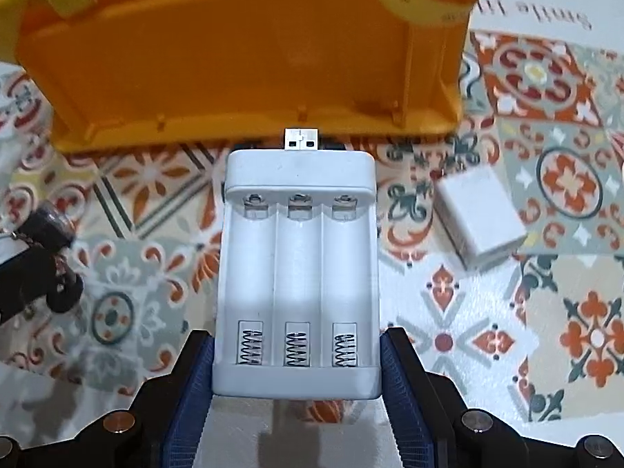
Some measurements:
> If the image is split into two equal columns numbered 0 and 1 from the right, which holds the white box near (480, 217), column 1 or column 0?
column 0
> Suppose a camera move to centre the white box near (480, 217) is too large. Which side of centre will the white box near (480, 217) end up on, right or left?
left
